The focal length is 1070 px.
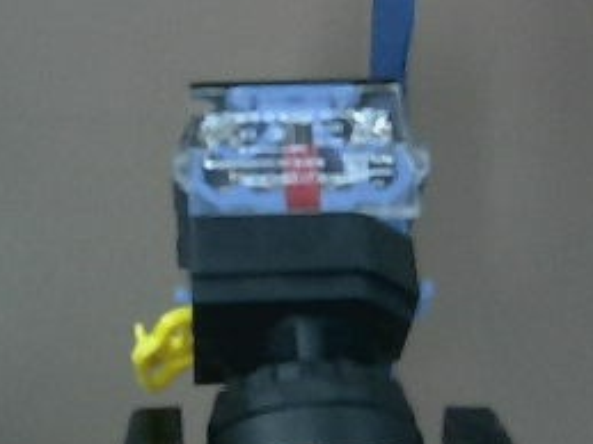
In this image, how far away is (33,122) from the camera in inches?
9.24

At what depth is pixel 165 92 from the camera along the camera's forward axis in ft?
0.783

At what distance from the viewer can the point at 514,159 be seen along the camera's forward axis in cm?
24.3

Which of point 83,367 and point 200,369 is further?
point 83,367

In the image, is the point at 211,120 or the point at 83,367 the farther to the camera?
the point at 83,367

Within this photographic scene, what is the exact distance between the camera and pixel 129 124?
236 millimetres

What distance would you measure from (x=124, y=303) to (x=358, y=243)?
0.091 m

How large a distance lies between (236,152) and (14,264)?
0.088 meters

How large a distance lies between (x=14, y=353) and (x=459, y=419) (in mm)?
110

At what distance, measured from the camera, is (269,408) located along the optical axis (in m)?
0.139

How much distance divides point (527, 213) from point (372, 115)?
0.280 feet

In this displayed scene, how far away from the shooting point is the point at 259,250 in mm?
150

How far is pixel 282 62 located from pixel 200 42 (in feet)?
0.063

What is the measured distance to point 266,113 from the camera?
0.164 metres

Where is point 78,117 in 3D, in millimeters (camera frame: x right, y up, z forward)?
(-48, 23, 236)

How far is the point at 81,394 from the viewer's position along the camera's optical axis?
0.732ft

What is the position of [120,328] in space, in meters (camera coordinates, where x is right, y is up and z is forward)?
(-0.038, -0.023, 0.227)

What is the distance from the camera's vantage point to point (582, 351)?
235 millimetres

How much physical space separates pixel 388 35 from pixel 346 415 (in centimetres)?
12.8

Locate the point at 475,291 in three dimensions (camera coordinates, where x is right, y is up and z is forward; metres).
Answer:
(0.039, -0.015, 0.235)
